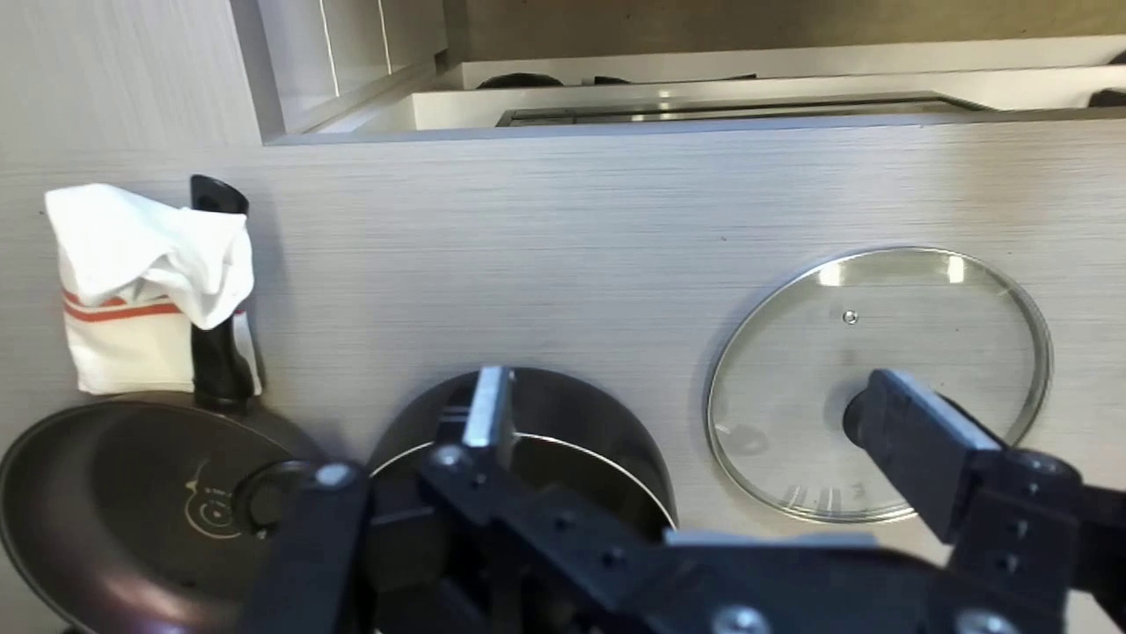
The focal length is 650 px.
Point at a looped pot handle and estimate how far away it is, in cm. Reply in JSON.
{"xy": [252, 527], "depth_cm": 55.2}
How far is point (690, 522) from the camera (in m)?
0.576
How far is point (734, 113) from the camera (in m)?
0.866
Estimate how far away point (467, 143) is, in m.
0.442
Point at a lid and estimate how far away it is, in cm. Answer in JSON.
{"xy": [909, 309], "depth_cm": 47.3}
